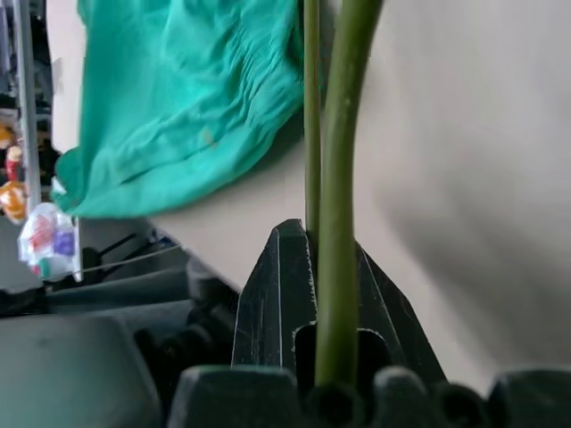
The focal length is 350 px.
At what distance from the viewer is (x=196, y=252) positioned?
9.63 inches

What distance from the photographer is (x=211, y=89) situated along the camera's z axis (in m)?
0.182

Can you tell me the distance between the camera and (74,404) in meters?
0.227

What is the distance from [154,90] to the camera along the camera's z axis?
259 mm

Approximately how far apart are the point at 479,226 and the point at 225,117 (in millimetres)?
125

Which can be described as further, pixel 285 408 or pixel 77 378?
pixel 77 378

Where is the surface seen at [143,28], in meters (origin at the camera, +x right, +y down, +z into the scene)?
(-0.110, -0.145, 0.275)

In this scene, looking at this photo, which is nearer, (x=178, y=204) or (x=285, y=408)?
(x=285, y=408)

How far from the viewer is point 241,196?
0.633 feet

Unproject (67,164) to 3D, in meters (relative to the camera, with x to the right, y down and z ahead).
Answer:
(-0.199, -0.044, 0.322)

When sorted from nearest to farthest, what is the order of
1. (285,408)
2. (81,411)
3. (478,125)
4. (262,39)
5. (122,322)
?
(285,408) < (478,125) < (262,39) < (81,411) < (122,322)

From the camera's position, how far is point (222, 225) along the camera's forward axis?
213 mm

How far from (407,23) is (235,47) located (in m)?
0.083

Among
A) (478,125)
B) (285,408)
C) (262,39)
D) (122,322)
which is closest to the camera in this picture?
(285,408)

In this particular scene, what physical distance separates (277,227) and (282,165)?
8.3 centimetres

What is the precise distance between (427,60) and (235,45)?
9.3cm

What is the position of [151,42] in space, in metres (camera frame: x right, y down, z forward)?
(-0.100, -0.130, 0.266)

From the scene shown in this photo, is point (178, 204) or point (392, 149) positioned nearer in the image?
point (392, 149)

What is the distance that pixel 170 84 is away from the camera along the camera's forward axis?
234 millimetres

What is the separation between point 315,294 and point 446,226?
7.1 cm

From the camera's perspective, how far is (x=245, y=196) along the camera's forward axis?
19.0 centimetres

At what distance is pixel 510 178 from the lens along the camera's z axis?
101mm

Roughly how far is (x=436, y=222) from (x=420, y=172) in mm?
18
